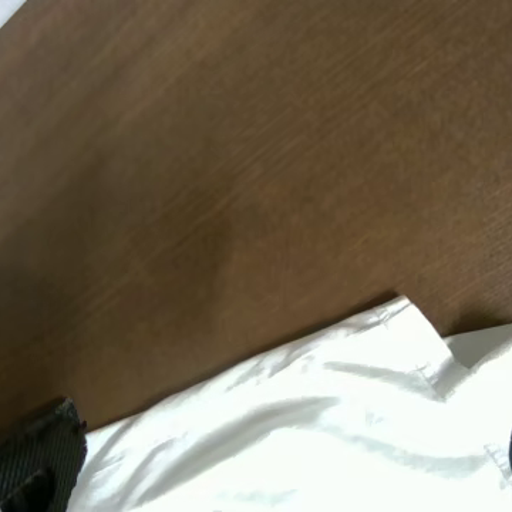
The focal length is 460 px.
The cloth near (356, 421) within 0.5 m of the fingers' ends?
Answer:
yes
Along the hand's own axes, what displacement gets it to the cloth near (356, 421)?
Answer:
0.034 m to the right / 0.133 m down / 0.136 m forward
